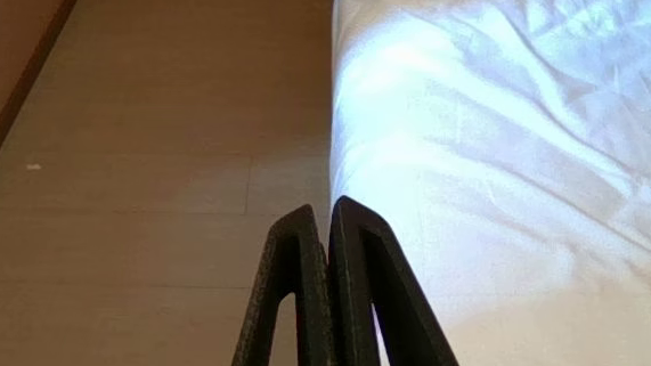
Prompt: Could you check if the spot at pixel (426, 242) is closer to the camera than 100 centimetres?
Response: yes

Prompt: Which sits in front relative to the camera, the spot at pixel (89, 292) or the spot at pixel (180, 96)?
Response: the spot at pixel (89, 292)

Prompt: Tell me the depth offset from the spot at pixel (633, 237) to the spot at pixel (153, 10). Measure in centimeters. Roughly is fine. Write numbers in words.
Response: one hundred sixty-two centimetres

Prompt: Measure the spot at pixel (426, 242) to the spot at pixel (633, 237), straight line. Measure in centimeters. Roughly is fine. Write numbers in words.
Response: fifteen centimetres

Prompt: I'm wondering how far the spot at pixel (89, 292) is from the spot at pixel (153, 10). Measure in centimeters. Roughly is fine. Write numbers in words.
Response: one hundred thirteen centimetres

